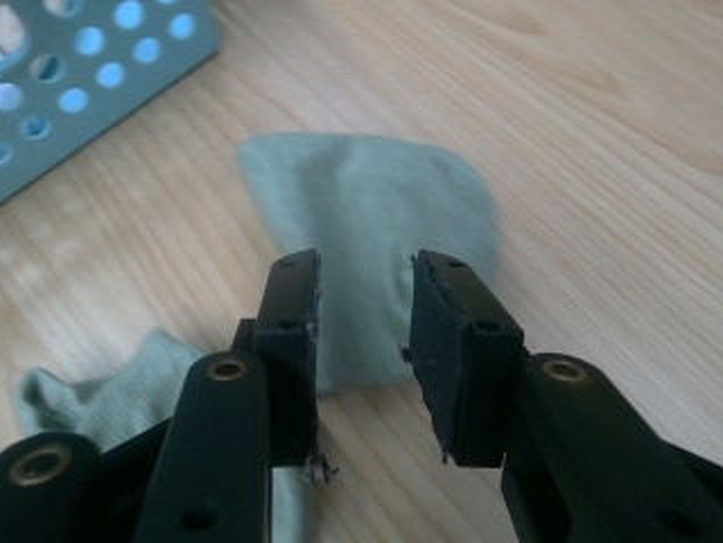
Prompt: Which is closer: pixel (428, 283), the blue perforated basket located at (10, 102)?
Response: Pixel (428, 283).

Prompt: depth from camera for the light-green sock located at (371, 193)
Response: About 16 centimeters.

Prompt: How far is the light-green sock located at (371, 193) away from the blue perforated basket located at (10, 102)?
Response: About 11 centimeters.

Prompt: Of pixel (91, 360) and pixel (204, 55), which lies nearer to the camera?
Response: Pixel (91, 360).

